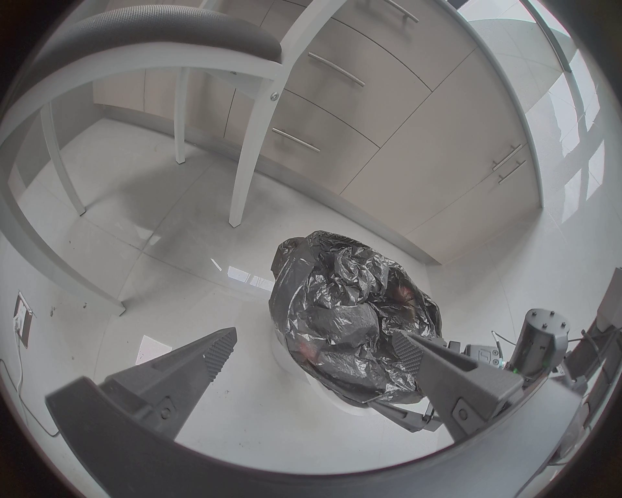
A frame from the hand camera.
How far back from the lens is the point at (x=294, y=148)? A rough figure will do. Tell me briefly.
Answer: Depth: 19 in.
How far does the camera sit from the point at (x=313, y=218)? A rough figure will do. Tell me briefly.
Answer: Roughly 25 in from the viewpoint.
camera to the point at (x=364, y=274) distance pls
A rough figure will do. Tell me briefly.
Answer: 7 in.
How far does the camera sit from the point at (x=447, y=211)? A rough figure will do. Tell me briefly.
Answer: Roughly 22 in from the viewpoint.
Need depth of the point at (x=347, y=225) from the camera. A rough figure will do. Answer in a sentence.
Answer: The point at (x=347, y=225) sits about 29 in away.
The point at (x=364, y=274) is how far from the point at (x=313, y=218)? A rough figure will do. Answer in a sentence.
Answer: It comes to 19 in.
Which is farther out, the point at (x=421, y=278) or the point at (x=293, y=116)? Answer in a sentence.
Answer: It would be the point at (x=421, y=278).
